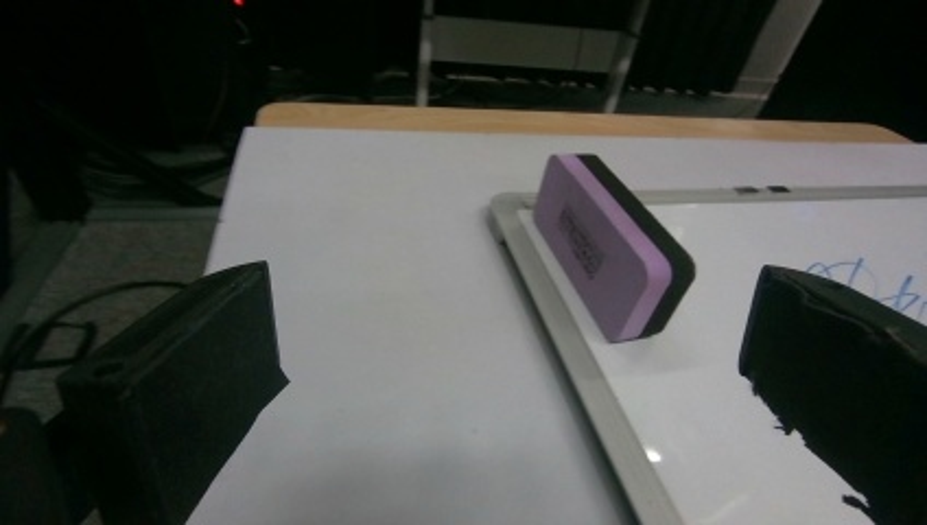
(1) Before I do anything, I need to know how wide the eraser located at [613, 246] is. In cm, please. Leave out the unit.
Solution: 5.5
